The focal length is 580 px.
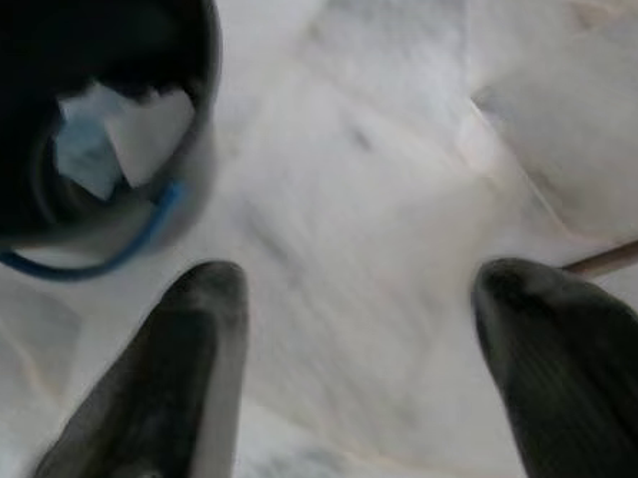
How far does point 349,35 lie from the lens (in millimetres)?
722

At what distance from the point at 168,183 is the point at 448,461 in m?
0.470

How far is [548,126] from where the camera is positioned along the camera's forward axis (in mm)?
738

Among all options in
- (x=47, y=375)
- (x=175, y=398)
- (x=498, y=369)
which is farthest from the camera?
(x=47, y=375)

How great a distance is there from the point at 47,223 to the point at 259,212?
236 mm

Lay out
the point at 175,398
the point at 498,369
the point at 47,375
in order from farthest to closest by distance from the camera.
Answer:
the point at 47,375
the point at 498,369
the point at 175,398

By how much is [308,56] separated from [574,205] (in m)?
0.374

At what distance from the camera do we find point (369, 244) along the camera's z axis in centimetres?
69.5

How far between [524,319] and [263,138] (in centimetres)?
63.4

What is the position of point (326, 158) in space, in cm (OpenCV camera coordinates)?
(0.8, -9.7, 70.2)

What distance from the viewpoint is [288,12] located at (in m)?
0.718

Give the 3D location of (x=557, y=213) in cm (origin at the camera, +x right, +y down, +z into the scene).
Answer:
(28.9, -3.0, 72.8)

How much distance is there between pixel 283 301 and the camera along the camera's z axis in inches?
26.62

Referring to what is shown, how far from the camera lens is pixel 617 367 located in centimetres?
6.5

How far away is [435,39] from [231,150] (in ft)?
0.954

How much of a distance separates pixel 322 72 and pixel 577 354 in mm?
680

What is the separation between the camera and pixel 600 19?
2.495 feet

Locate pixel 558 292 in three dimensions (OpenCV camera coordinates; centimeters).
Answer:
(3.1, 0.7, 7.9)

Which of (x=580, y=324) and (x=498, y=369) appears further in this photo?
(x=498, y=369)

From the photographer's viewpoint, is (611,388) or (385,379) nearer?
(611,388)

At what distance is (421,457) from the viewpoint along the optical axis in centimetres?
67.4

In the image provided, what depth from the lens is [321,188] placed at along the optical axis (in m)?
0.697
